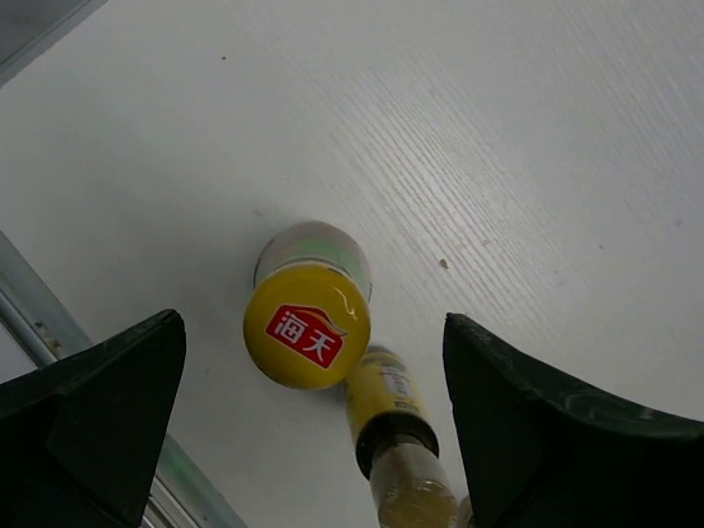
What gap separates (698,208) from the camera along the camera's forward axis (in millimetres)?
325

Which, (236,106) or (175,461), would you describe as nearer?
(236,106)

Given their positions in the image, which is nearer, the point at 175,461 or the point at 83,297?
the point at 83,297

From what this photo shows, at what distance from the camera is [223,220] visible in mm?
306

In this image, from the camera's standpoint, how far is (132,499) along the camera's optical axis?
0.354ft

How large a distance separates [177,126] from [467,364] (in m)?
0.25

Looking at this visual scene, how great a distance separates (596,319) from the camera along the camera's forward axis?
327mm

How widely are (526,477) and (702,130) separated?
0.33m

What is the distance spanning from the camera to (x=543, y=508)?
0.254 ft

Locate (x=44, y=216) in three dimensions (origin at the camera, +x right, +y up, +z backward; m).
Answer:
(-0.190, 0.030, -0.299)

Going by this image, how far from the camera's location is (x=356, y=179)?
309mm

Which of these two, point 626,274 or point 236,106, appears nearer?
point 236,106

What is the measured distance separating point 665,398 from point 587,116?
19.1 cm

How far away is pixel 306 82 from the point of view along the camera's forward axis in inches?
11.90

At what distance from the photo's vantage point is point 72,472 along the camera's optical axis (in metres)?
0.08

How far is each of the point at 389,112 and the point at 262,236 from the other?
0.11m

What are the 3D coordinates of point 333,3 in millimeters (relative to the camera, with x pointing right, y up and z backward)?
(-11, 156, -299)

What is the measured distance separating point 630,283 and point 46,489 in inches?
13.34

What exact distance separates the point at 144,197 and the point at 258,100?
9.1 cm

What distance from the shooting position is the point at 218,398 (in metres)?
0.32

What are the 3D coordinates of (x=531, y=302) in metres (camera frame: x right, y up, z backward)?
(0.114, -0.025, -0.324)
